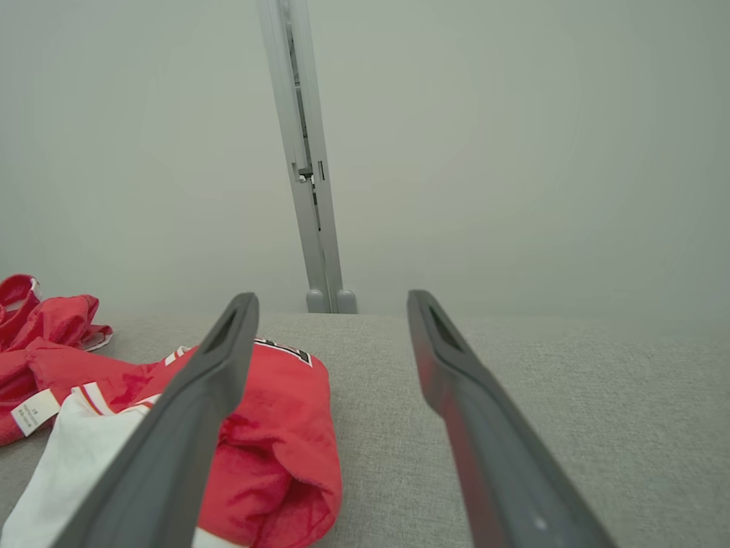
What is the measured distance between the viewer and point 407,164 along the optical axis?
2.174ft

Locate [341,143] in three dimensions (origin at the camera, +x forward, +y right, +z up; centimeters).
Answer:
(66.3, -4.3, 23.1)

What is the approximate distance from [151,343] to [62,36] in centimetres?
69.1

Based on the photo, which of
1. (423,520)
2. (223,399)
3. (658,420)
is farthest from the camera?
(658,420)

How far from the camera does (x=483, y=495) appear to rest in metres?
0.065

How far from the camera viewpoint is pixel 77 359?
0.995 ft

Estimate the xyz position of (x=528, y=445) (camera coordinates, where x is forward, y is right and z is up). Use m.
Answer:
(0.068, 0.028, -0.030)

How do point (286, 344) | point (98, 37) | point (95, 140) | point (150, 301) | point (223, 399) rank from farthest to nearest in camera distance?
point (150, 301) → point (95, 140) → point (98, 37) → point (286, 344) → point (223, 399)

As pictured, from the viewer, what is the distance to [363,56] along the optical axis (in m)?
0.601

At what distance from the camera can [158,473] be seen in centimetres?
5.7

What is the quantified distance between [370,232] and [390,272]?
0.302 ft

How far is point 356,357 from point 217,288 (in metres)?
0.585

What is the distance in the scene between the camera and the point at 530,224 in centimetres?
67.6

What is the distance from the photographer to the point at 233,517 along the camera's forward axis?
179 millimetres

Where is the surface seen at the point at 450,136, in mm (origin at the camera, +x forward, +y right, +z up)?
(634, 139, 225)

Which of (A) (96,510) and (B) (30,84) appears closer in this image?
(A) (96,510)

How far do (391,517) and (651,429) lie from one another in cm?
18.4

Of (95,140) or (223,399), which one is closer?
(223,399)

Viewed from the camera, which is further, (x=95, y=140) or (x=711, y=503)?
(x=95, y=140)

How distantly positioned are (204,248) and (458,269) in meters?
0.534

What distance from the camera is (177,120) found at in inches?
27.02

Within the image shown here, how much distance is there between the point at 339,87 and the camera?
62.4 centimetres

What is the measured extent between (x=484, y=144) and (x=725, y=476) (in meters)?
0.518
